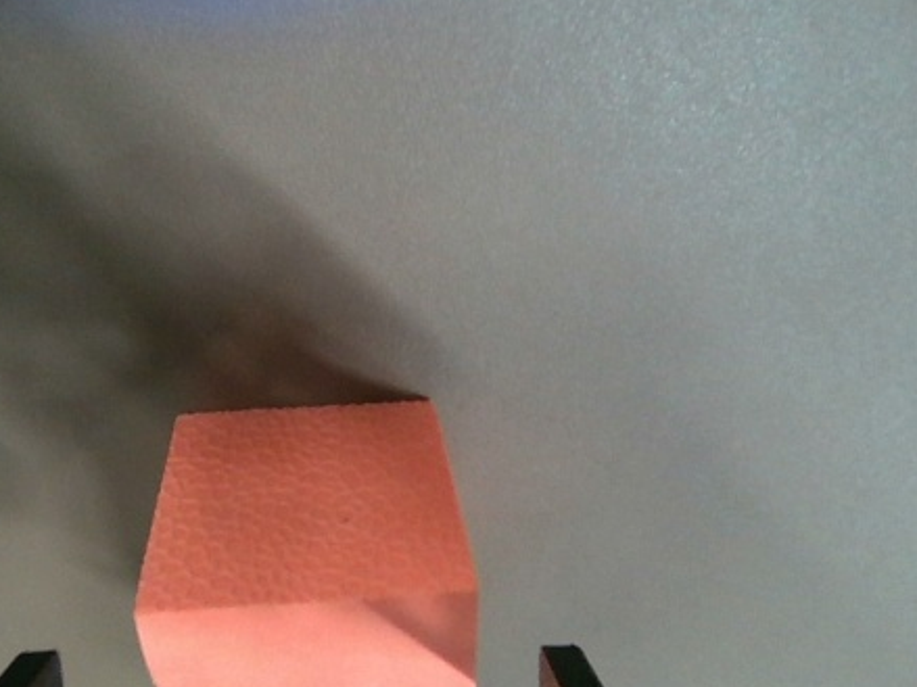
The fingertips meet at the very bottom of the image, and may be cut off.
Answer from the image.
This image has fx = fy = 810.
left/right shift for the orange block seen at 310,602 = Right 3 mm.
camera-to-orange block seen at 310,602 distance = 132 mm.
